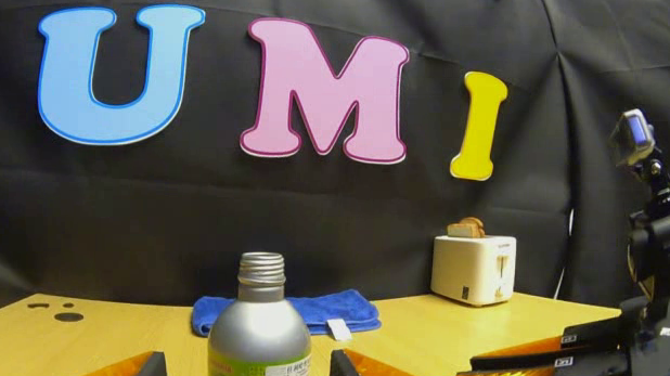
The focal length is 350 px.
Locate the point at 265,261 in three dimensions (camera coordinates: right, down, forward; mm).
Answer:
(-41, 50, 201)

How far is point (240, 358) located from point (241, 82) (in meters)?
0.573

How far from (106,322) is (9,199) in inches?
13.74

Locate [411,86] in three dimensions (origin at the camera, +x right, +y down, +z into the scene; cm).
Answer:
(18.2, -25.9, 75.9)

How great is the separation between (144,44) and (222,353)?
24.80 inches

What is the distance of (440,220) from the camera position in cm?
80.7

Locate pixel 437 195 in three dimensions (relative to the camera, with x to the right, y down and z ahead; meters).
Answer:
(0.241, 0.018, 0.798)

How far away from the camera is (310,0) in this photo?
0.653 meters

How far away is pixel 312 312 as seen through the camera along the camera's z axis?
58.8 cm

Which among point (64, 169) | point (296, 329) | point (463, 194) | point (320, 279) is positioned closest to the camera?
point (296, 329)

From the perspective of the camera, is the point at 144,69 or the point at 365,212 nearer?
the point at 144,69

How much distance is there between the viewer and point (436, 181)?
2.603 feet

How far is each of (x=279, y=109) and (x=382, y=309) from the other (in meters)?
0.499

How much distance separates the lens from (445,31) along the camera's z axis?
0.778 metres

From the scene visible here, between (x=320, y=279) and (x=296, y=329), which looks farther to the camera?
(x=320, y=279)

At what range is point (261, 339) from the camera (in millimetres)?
175

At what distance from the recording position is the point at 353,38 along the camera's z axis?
68.9 centimetres

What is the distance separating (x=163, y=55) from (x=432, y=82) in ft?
1.927

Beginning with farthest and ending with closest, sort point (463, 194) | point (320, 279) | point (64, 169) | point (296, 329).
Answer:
point (463, 194)
point (320, 279)
point (64, 169)
point (296, 329)

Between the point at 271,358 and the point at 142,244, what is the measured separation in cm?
52.4

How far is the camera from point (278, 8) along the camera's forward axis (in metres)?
0.632

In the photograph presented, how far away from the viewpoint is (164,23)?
54.9cm
